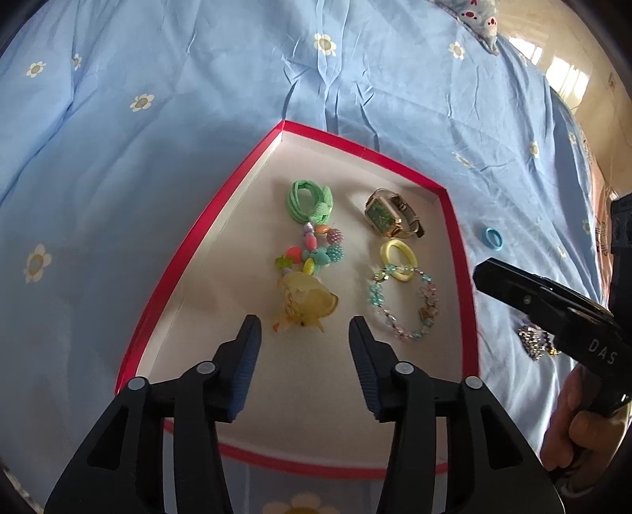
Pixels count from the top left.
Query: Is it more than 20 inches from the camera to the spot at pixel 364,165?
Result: No.
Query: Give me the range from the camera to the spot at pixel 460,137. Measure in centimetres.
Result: 37.5 centimetres, roughly.
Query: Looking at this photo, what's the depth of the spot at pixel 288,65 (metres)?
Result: About 0.311 metres.
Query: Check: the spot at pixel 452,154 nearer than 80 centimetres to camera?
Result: Yes.
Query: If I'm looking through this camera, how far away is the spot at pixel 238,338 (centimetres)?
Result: About 9.5 centimetres from the camera.
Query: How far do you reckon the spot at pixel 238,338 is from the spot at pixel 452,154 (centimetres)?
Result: Approximately 45.6 centimetres.
